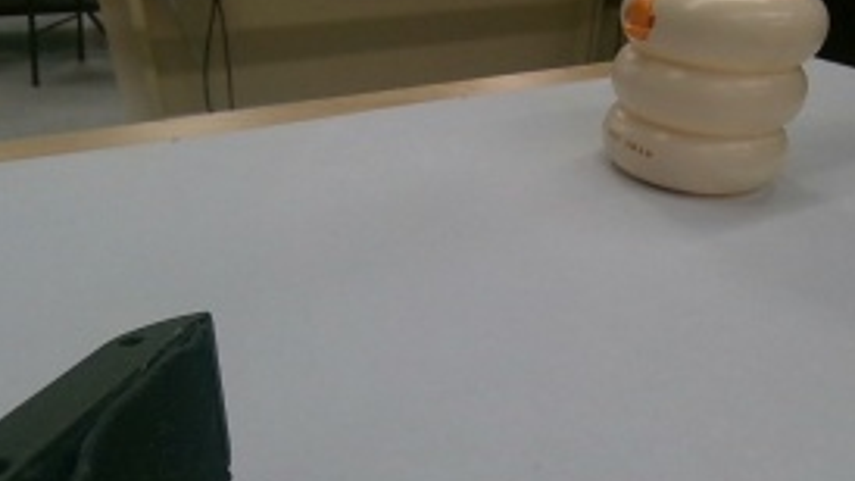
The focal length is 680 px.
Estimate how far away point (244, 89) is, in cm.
148.7
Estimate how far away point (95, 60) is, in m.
2.885
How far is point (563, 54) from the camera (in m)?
1.866
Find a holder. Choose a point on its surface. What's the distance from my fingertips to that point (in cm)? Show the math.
Where the fingertips would meet: pixel (547, 337), depth ≈ 11.2 cm
Holder: pixel (713, 82), depth ≈ 33.1 cm
Ahead = object depth − fingertip depth = 33.1 − 11.2 = 21.9 cm
Right of the fingertips ≈ 10.1 cm
Down from the fingertips ≈ -12.1 cm
Distance = √(ahead² + right² + down²) = √(21.9² + 10.1² + (-12.1)²) = 27.0 cm
